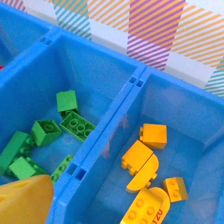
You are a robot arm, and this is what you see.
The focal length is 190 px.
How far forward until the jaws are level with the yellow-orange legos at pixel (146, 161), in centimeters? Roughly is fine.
16 centimeters ahead.

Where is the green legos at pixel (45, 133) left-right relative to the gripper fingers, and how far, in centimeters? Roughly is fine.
It comes to 15 centimeters left.

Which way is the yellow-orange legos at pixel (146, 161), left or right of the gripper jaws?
That's right.

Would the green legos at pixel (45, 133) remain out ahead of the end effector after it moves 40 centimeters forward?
No.

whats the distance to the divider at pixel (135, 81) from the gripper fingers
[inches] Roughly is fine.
7 inches away.

